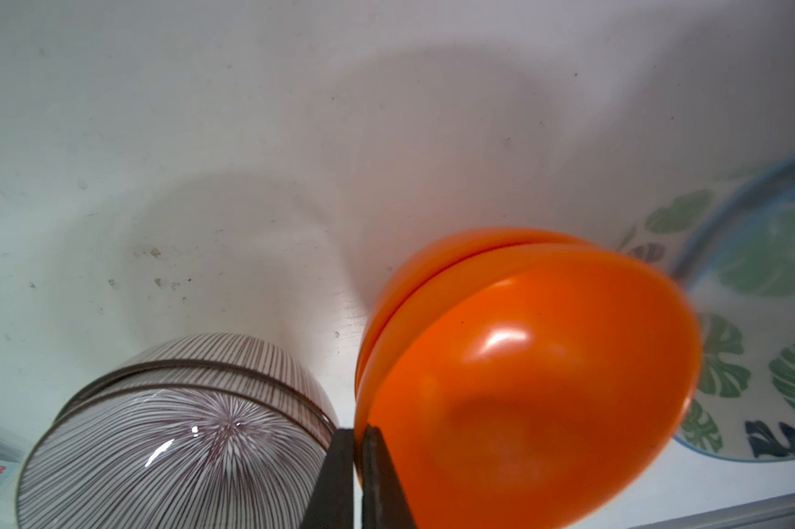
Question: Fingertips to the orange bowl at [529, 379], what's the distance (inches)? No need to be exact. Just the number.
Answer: 3

